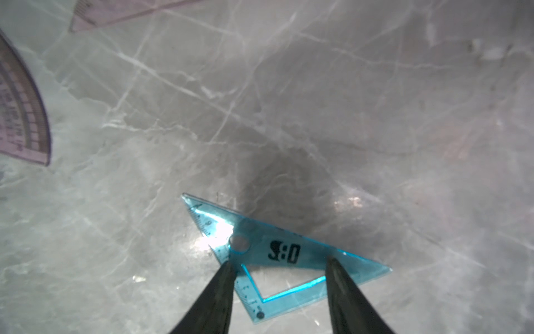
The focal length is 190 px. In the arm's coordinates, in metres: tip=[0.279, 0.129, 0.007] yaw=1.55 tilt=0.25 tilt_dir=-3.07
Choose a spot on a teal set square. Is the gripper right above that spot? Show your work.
Teal set square: pixel (283, 248)
Going straight down, the gripper lands at: (276, 267)
Offset right in the picture ~ 0.003 m
Offset up in the picture ~ 0.010 m
Picture right, in the arm's axes = (cos(yaw), sin(yaw)) = (cos(1.55), sin(1.55)) = (0.021, 1.000)
Picture up, in the arm's axes = (-sin(yaw), cos(yaw)) = (-1.000, 0.021)
Move = offset right * picture right + offset up * picture up = 0.003 * (0.021, 1.000) + 0.010 * (-1.000, 0.021) = (-0.010, 0.003) m
Goal = tip + move = (0.279, 0.129) + (-0.010, 0.003) = (0.269, 0.132) m
Distance to move = sqrt((-0.010)**2 + 0.003**2) = 0.010 m
Lined up (within 0.02 m)? 0.010 < 0.02, so yes
